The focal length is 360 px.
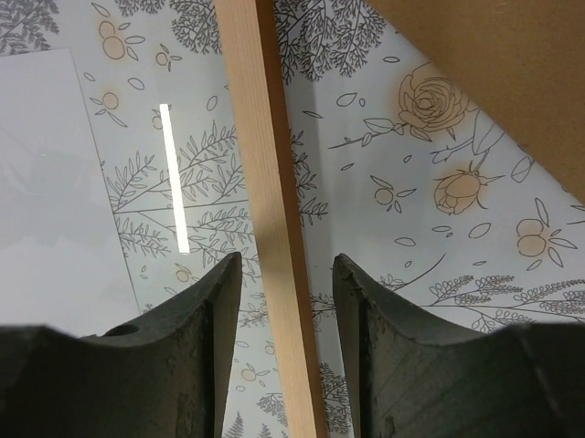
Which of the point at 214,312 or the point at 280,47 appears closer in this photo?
the point at 214,312

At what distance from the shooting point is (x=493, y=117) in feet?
0.441

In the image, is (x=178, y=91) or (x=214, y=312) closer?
(x=214, y=312)

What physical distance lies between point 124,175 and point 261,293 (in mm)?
95

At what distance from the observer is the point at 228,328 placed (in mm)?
113

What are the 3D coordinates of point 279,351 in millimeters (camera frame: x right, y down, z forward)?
(-6, 63, 172)

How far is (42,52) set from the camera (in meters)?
0.172

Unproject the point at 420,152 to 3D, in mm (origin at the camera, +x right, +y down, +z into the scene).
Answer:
(53, -28, 147)

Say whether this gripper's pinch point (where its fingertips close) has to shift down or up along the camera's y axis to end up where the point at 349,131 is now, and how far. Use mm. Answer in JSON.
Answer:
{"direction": "up", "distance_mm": 55}

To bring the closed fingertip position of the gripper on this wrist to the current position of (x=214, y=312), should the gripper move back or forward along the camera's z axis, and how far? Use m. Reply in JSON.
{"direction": "back", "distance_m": 0.057}

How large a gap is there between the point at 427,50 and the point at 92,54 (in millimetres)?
148

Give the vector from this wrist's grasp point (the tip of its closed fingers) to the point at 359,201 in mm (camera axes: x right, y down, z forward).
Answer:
(33, -26, 11)

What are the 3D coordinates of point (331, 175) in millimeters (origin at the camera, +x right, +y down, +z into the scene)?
(18, -20, 159)

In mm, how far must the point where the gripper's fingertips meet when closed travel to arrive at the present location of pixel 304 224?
28

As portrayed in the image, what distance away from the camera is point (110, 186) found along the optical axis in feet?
0.624

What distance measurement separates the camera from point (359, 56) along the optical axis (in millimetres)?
139

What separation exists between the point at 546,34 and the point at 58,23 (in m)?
0.203

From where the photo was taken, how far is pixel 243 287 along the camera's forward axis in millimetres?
192

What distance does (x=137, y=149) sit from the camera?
0.585 ft

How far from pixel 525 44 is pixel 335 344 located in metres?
0.156

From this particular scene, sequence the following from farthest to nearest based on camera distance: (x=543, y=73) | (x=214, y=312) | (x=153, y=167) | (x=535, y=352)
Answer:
(x=153, y=167), (x=543, y=73), (x=214, y=312), (x=535, y=352)

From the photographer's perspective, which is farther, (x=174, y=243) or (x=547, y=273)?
(x=174, y=243)

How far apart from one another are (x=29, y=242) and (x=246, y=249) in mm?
144

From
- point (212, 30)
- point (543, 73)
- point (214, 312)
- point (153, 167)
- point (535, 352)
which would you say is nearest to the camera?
point (535, 352)

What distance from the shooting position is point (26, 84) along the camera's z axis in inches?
7.12

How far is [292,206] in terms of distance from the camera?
15.6cm

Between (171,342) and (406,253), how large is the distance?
12.4cm
